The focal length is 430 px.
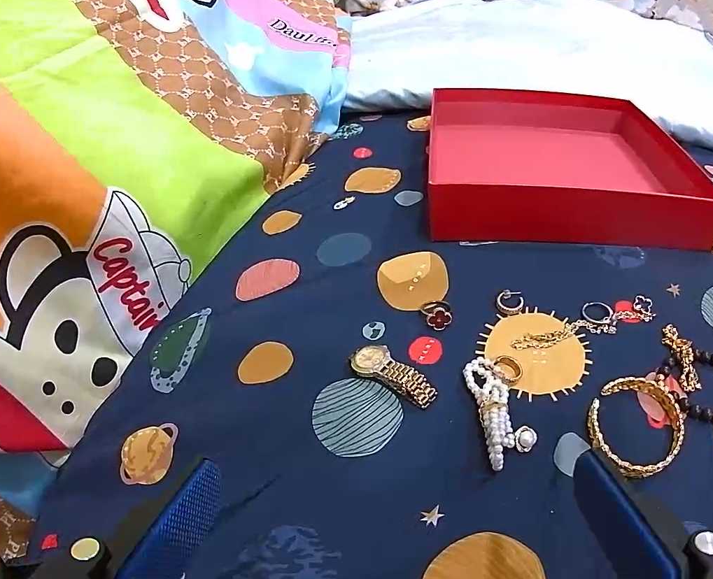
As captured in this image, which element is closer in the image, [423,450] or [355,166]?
[423,450]

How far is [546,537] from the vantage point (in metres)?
0.154

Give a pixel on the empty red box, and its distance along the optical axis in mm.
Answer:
(568, 217), 275 mm

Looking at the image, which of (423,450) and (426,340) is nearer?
(423,450)

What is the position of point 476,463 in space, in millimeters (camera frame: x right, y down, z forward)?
(57, 83, 188)

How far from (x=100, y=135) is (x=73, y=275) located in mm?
107

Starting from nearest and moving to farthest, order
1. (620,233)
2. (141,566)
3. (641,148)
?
(141,566) < (620,233) < (641,148)

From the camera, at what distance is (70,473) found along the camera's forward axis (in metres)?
0.211

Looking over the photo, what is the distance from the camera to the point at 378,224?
0.343 metres

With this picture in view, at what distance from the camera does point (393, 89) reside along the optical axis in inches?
19.66

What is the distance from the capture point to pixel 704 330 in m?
0.217

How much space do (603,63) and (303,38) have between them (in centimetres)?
48.8

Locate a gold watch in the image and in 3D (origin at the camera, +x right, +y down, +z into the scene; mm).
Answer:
[393,365], at (20, 41, 230)

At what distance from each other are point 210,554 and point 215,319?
15.9cm

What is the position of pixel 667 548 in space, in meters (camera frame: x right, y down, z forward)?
(0.058, 0.048, 0.054)

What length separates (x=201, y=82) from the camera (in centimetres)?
39.7

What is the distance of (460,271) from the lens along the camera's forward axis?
28.5 cm

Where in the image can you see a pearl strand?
[491,410]

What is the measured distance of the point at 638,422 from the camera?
185mm

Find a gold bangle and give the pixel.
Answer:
[634,426]

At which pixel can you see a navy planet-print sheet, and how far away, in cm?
(324,503), 18.4 cm

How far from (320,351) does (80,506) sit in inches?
7.09
